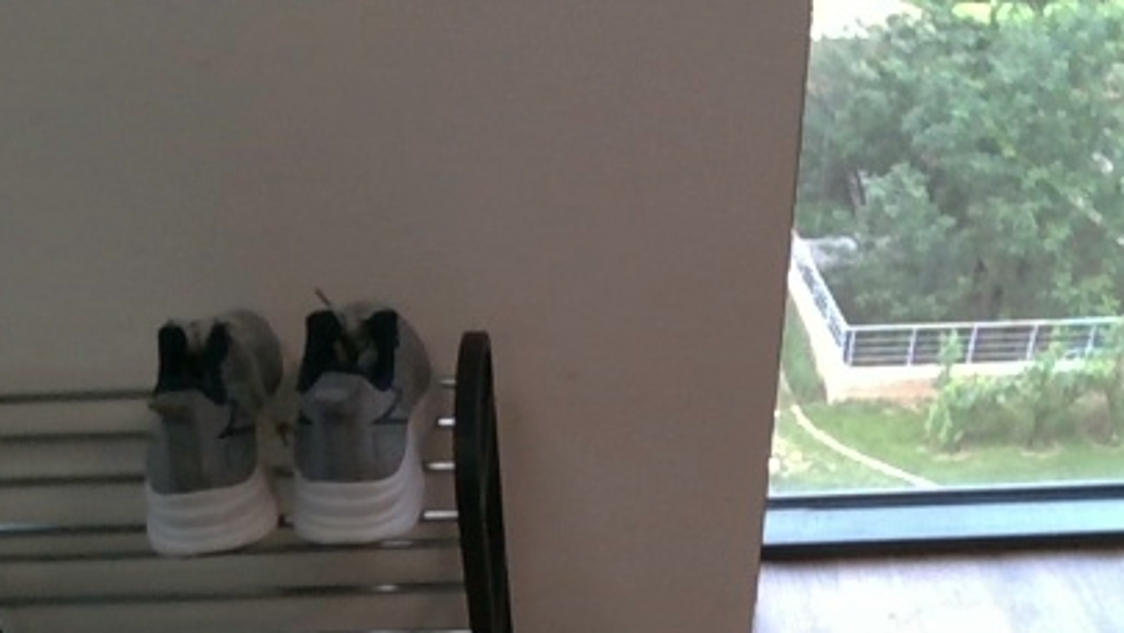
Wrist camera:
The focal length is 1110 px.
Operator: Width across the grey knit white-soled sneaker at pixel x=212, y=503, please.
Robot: 6.0 cm
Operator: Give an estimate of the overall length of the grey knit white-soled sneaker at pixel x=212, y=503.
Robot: 14.4 cm
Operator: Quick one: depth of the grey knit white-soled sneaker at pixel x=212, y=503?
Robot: 67.2 cm
